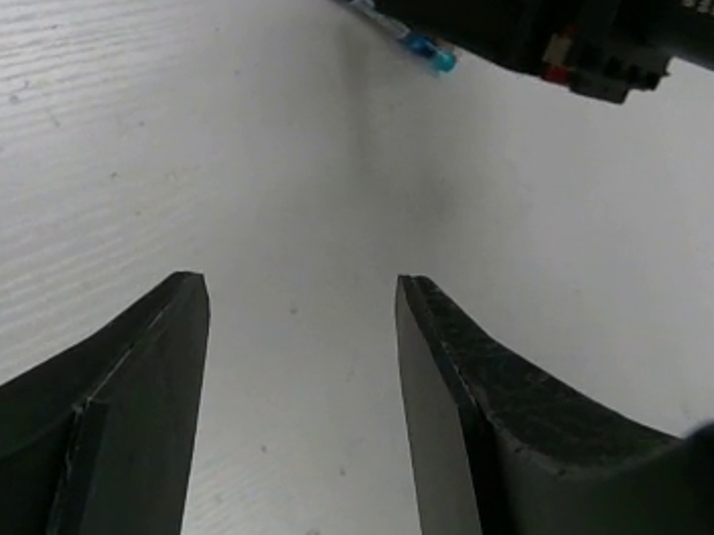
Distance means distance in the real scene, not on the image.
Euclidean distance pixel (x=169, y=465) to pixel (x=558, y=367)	11.8 inches
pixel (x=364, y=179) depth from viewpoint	12.8 inches
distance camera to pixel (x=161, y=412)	4.4 inches
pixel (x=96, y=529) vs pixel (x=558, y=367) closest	Pixel (x=96, y=529)
